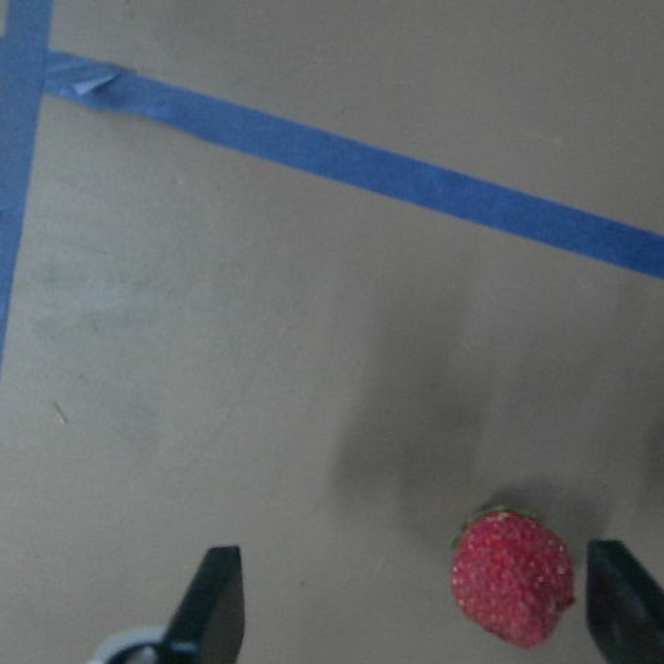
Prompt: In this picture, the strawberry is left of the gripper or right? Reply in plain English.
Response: Easy: right.

